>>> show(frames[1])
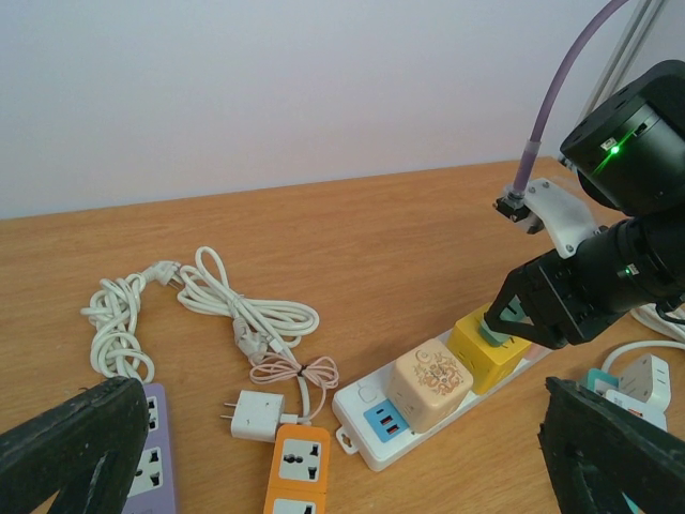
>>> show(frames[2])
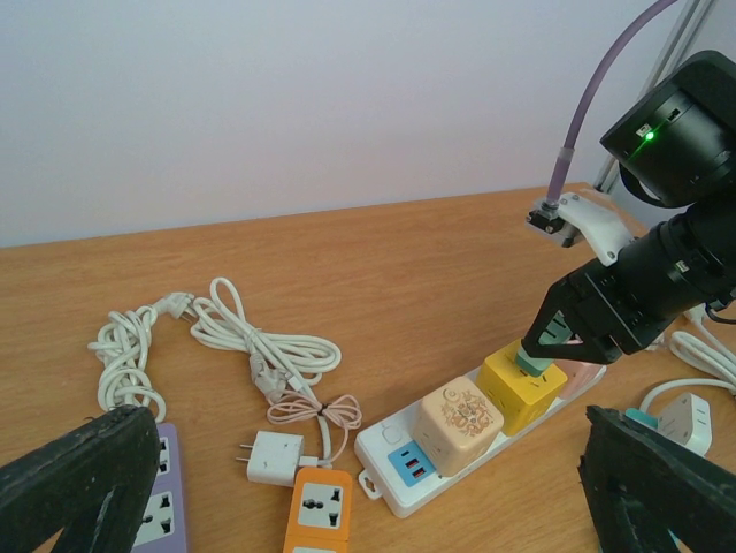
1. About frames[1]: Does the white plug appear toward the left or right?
right
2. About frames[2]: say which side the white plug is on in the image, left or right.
right
